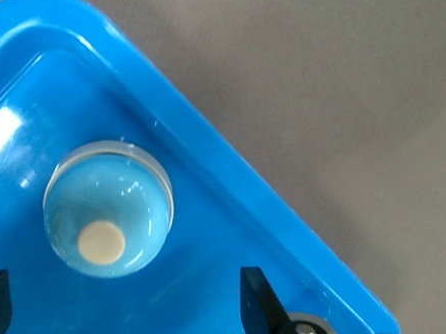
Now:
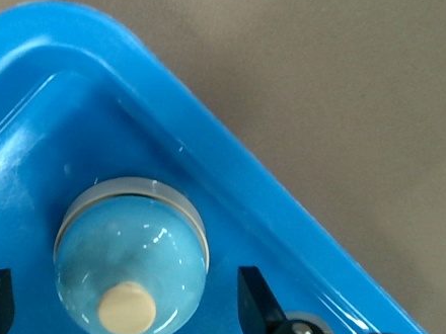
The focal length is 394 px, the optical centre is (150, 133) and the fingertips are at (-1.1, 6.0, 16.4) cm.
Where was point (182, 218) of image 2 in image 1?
[152, 174]
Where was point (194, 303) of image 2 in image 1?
[158, 244]
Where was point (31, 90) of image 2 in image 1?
[25, 66]
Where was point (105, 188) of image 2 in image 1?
[88, 148]
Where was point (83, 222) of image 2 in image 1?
[68, 174]
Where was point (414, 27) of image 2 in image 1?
[343, 18]
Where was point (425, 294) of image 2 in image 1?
[359, 245]
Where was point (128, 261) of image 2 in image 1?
[105, 206]
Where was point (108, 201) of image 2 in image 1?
[90, 158]
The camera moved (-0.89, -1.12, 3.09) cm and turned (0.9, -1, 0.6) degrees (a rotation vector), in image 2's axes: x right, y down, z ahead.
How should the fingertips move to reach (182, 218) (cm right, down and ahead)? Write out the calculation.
Same point in image 1: (152, 174)
Lens distortion: small
Without the rotation = (152, 174) rotated by (-0.9, 1, -0.6) degrees = (159, 180)
Shift in y = 180 - 218 = -38 px
Pixels from centre = 180 - 133 = 47 px
Depth = (focal length * move down - pixels from centre * move ahead) / shift = (394 * (-1.12) - 47 * 3.09) / (-38) = (-441.28 - 145.23) / (-38) = -586.51 / (-38) = 15.4 cm
Right of the camera = (x - centre x) * depth / focal length = (182 - 150) * 15.4 / 394 = 1.3 cm
Down from the camera = (y - centre y) * depth / focal length = (218 - 133) * 15.4 / 394 = 3.3 cm
Offset = (right, down, depth) - fingertips = (1.3, 3.3, 15.4) - (-1.1, 6.0, 16.4) = (2.4, -2.7, -1.0) cm
Between the fingers? no
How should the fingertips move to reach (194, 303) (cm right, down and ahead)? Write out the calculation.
Same point in image 1: (158, 244)
Lens distortion: small
Without the rotation = (158, 244) rotated by (-0.9, 1, -0.6) degrees = (166, 251)
Shift in y = 251 - 303 = -52 px
Pixels from centre = 251 - 133 = 118 px
Depth = (focal length * move down - pixels from centre * move ahead) / shift = (394 * (-1.12) - 118 * 3.09) / (-52) = (-441.28 - 364.62) / (-52) = -805.9 / (-52) = 15.5 cm
Right of the camera = (x - centre x) * depth / focal length = (194 - 150) * 15.5 / 394 = 1.7 cm
Down from the camera = (y - centre y) * depth / focal length = (303 - 133) * 15.5 / 394 = 6.7 cm
Offset = (right, down, depth) - fingertips = (1.7, 6.7, 15.5) - (-1.1, 6.0, 16.4) = (2.8, 0.7, -0.9) cm
Between the fingers? maybe
